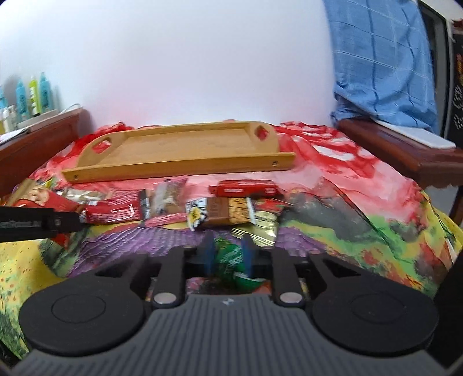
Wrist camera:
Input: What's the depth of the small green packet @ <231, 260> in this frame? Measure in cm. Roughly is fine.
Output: I'd estimate 13 cm.
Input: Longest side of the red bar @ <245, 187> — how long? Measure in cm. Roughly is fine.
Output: I'd guess 8 cm.
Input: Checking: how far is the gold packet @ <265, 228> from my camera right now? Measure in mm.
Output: I'd estimate 203 mm.
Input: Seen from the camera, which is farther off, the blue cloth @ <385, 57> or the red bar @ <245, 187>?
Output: The blue cloth is more distant.
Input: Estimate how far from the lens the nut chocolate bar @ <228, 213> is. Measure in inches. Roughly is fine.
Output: 8 in, roughly.
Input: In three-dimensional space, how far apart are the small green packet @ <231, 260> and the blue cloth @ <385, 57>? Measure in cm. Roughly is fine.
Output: It's about 83 cm.
